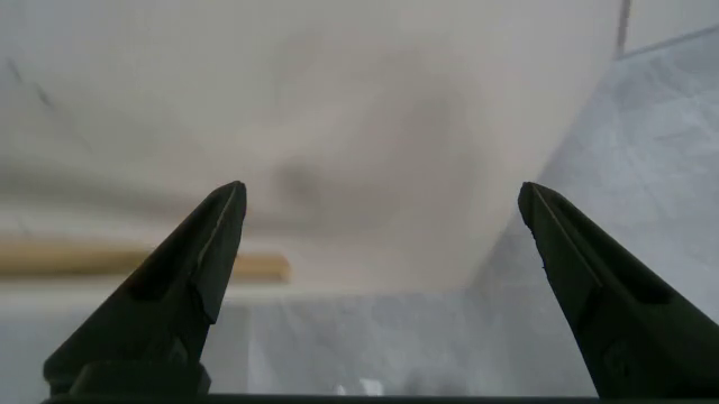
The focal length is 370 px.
**From where this photo was taken, how far away is the spot at pixel (672, 232)? Reply in plain English.**
Approximately 21.4 in.

**does the spot at pixel (291, 314) exceed 20 in in distance from the camera**
yes

**Is it more than 70 in from the camera to the spot at pixel (393, 359)?**
no

**Between the spot at pixel (226, 330) and the spot at pixel (672, 232), how far is it? Reply in plain English.**
~34.7 in

**Range to the spot at pixel (397, 345)? Reply in plain English.**
I'd say 28.7 in.

**In this photo, does the spot at pixel (654, 116) lie less than 49 in from the point the shot was taken from?**
yes

**How far is the spot at pixel (291, 314) located from the spot at pixel (610, 77)? Reply in plain English.**
Estimated: 32.0 in.

